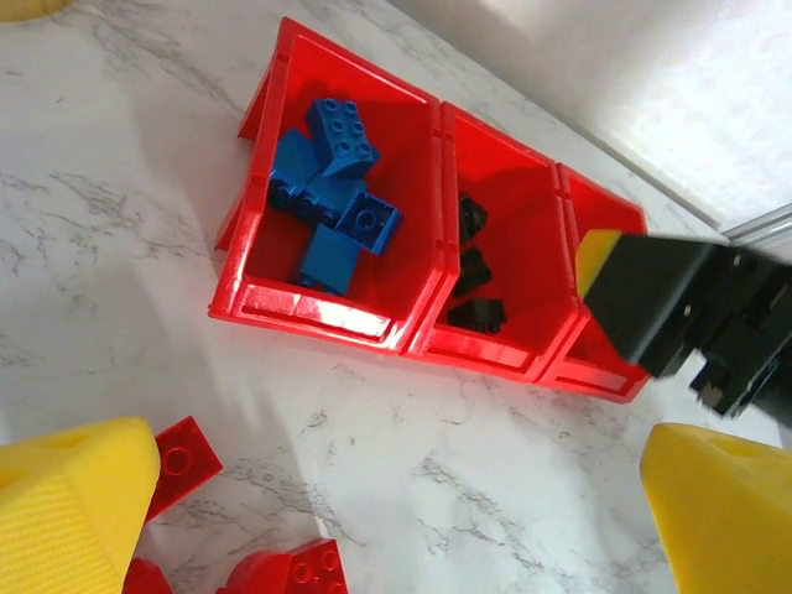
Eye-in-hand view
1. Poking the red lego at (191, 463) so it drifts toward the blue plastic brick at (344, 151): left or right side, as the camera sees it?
Left.
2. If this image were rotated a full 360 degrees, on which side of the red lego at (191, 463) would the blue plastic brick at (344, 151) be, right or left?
Right.
